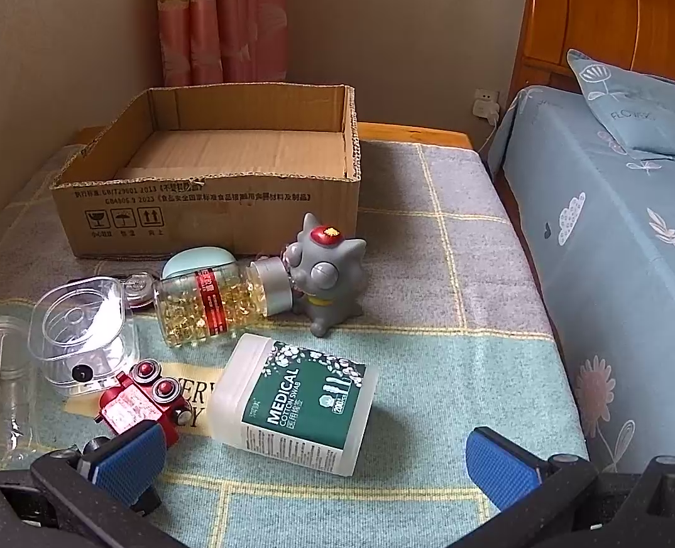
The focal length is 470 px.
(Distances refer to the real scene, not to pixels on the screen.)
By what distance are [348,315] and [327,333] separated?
2.1 centimetres

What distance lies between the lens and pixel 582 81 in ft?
3.677

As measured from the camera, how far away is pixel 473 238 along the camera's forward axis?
427 mm

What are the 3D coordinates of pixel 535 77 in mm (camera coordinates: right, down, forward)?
(591, -599, 1226)

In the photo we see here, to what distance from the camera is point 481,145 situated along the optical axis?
1.576 meters

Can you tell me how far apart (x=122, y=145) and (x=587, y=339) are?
0.814 metres

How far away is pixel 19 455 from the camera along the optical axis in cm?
23.2

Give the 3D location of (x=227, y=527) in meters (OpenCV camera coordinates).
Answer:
(-0.058, 0.134, 0.218)

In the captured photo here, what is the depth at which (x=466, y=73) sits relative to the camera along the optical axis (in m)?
1.426

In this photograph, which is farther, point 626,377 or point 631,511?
point 626,377

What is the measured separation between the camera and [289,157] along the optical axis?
19.47 inches

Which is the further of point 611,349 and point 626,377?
point 611,349

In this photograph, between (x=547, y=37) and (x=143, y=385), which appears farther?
(x=547, y=37)

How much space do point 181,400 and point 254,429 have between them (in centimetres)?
5.3

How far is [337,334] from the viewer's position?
0.328 m

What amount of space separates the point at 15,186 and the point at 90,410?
0.369m

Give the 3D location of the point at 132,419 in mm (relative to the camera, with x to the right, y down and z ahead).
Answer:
(-115, 79, 234)

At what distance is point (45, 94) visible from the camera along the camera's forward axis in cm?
50.3

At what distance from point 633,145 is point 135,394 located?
116.0cm

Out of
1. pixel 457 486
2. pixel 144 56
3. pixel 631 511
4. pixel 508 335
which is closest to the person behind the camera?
pixel 631 511

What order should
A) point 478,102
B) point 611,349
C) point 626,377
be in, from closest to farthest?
point 626,377, point 611,349, point 478,102

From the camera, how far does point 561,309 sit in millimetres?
912

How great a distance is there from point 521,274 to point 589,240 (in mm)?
552
